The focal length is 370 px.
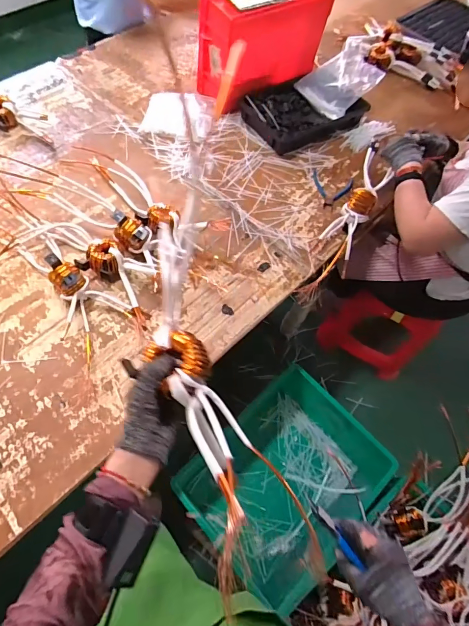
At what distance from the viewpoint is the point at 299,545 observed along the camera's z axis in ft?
3.857

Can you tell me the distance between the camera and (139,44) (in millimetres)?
1368

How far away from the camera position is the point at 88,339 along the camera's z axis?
0.796 meters

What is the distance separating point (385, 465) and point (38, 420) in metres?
0.960

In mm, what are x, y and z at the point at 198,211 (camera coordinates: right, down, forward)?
(-97, -271, 980)

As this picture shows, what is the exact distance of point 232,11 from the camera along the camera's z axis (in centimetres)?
97.2

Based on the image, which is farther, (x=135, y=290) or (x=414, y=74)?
(x=414, y=74)

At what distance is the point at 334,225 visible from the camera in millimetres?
988

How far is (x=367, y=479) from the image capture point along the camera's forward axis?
124.8cm

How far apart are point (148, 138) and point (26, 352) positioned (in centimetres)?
73.0

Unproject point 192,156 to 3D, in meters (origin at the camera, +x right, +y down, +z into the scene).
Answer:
(-0.129, -0.471, 1.092)

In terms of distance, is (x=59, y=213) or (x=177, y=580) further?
(x=59, y=213)

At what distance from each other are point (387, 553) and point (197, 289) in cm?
60.7

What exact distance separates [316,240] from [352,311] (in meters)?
0.541

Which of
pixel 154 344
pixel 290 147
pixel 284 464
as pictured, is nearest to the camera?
pixel 154 344

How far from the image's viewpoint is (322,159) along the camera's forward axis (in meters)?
1.142

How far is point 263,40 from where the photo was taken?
1043 mm

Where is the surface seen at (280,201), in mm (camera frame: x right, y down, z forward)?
(128, -319, 1059)

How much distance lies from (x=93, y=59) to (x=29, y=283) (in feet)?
3.094

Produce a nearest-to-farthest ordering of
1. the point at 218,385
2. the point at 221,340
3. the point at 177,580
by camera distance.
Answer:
the point at 177,580, the point at 221,340, the point at 218,385

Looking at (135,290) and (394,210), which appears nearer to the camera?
(135,290)

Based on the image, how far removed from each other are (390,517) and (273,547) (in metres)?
0.357

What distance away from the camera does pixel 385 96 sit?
1.311 meters
